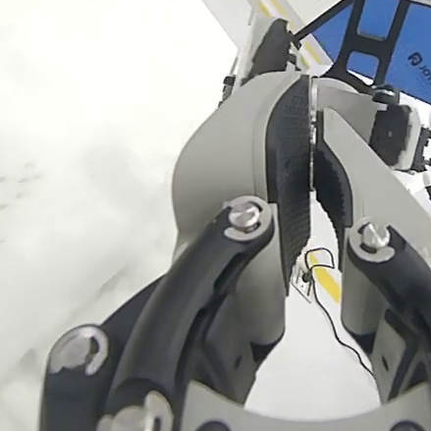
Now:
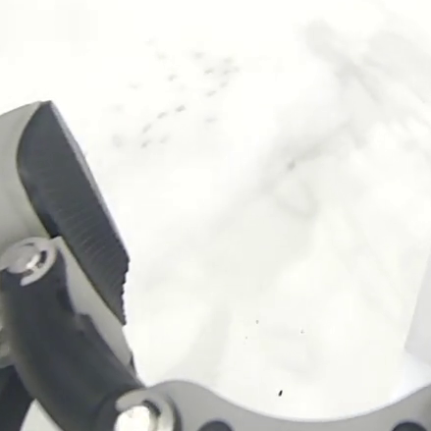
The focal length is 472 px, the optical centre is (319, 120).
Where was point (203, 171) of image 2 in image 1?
out of view
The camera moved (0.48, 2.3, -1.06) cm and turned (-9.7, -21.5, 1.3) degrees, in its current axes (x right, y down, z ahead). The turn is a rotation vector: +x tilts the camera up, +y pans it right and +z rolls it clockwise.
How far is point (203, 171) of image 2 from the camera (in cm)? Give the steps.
Same point in image 1: out of view, so can't triangulate
Depth by eye ~ 31.3 cm
